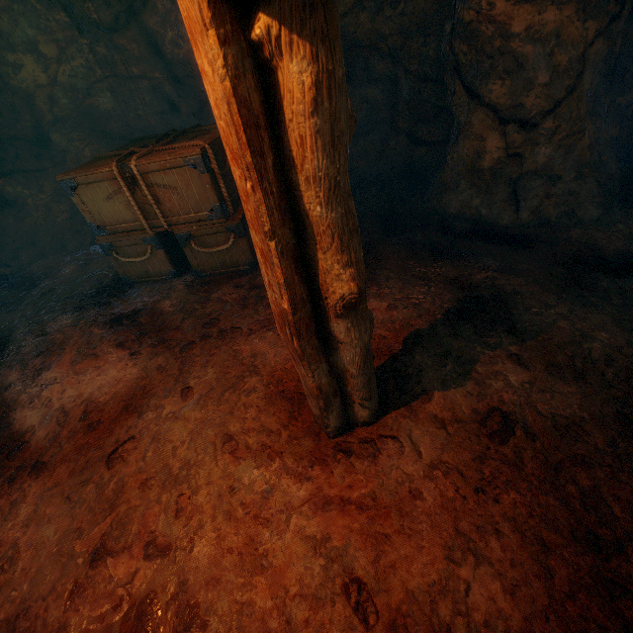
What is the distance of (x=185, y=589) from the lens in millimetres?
1919

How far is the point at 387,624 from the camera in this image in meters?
1.65

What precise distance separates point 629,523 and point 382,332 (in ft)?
6.91

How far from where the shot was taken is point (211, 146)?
12.9ft

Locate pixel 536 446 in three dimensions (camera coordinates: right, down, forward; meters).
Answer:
(1.53, 0.90, 2.20)

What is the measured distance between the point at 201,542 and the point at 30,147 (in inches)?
346

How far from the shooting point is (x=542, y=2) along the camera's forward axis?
3254mm

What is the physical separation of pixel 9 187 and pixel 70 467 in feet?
22.7

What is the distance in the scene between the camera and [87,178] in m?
4.04

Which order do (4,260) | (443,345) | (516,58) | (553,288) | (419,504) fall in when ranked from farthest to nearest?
(4,260) > (516,58) > (553,288) > (443,345) > (419,504)

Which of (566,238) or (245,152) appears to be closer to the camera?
(245,152)

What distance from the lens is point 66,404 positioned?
128 inches

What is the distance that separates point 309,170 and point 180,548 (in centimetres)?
241

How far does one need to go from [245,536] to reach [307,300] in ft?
5.24

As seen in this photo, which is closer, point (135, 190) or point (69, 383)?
point (69, 383)

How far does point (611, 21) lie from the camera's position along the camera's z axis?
3.67 metres

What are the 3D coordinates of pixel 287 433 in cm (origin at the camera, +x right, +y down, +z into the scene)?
(-24, 94, 255)

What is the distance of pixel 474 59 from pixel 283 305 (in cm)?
445

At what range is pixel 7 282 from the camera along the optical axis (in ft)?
20.7

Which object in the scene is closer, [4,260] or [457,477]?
[457,477]

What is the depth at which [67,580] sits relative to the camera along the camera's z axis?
2.05m

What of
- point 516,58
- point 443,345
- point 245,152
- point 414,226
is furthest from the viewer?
point 414,226

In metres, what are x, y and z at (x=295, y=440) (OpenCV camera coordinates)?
(-0.17, 0.98, 2.50)
